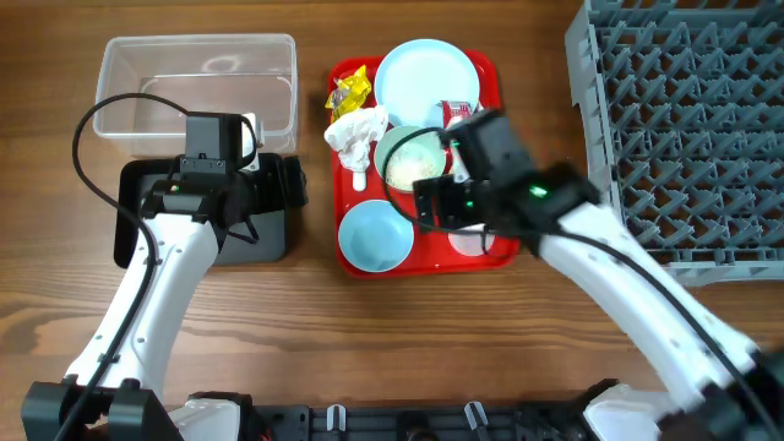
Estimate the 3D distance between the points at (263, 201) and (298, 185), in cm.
4.9
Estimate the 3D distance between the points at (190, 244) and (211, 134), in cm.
14.2
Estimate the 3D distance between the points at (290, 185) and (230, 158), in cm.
12.5
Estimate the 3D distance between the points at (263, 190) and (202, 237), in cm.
20.2
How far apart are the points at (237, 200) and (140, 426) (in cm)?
26.8
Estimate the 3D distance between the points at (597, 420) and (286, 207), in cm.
46.0
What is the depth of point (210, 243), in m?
0.54
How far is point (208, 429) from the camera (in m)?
0.60
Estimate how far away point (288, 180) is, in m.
0.74
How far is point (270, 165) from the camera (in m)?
0.72
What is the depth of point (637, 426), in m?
0.56
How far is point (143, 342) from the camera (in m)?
0.44
